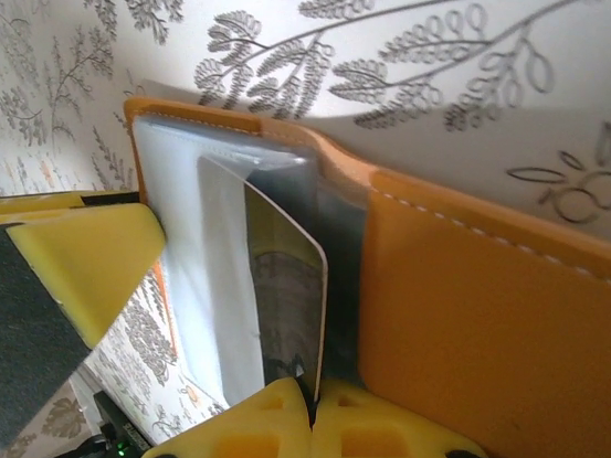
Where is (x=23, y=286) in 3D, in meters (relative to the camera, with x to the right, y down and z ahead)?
(-0.065, 0.013, 0.099)

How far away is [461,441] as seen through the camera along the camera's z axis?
0.065 metres

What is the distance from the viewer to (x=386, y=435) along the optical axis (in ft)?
0.232

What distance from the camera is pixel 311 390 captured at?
83mm

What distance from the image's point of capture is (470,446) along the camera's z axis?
0.211ft

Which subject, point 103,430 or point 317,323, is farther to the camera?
point 103,430

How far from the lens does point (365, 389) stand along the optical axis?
0.304 feet

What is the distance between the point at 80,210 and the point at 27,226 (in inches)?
0.74

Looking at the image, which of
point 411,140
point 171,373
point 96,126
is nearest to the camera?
point 411,140

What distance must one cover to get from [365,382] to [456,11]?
0.221 ft

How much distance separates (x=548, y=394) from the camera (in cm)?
5.8

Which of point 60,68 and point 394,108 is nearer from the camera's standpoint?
point 394,108

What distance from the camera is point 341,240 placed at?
8.7 cm

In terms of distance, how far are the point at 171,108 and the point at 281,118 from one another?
0.145 ft

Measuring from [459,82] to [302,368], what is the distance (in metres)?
0.062

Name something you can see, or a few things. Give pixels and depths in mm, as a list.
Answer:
- dark card (286,305): 91 mm

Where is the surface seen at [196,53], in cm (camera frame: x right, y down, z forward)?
(-2.8, -4.5, 11.0)

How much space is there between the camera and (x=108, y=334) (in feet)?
1.011
